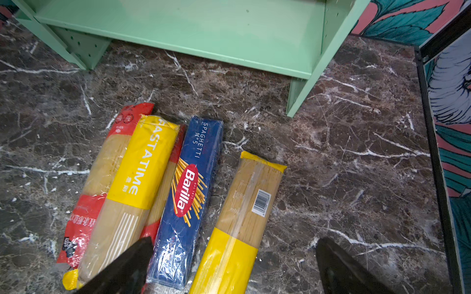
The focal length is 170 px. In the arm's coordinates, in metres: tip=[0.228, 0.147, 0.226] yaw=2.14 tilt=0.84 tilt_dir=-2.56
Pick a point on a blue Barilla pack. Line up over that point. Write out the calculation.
Blue Barilla pack: at (169, 271)
Where the gripper would land: (234, 230)
Gap right in the image ≈ -0.097 m
Gap up in the image ≈ -0.050 m
Image right, in the arm's axes = (cos(yaw), sin(yaw)) = (cos(2.14), sin(2.14)) = (-0.539, 0.842)
Image up, in the arm's axes = (-sin(yaw), cos(yaw)) = (-0.842, -0.539)
Move = gap right * image right + gap up * image up = -0.097 * (-0.539, 0.842) + (-0.050) * (-0.842, -0.539) = (0.094, -0.055) m
Goal = tip + move = (0.228, 0.147) + (0.094, -0.055) = (0.322, 0.092) m
Distance to move = sqrt(0.094^2 + (-0.055)^2) = 0.109 m
Lined up before moving (within 0.02 m)? 0.109 >= 0.02, so no
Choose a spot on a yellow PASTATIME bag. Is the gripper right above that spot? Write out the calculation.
Yellow PASTATIME bag: at (133, 189)
Where the gripper would land: (234, 230)
Gap right in the image ≈ -0.154 m
Gap up in the image ≈ 0.057 m
Image right, in the arm's axes = (cos(yaw), sin(yaw)) = (cos(2.14), sin(2.14)) = (-0.539, 0.842)
Image up, in the arm's axes = (-sin(yaw), cos(yaw)) = (-0.842, -0.539)
Move = gap right * image right + gap up * image up = -0.154 * (-0.539, 0.842) + 0.057 * (-0.842, -0.539) = (0.035, -0.160) m
Goal = tip + move = (0.228, 0.147) + (0.035, -0.160) = (0.263, -0.013) m
Distance to move = sqrt(0.035^2 + (-0.160)^2) = 0.164 m
Lined up (within 0.02 m)? 0.164 >= 0.02, so no
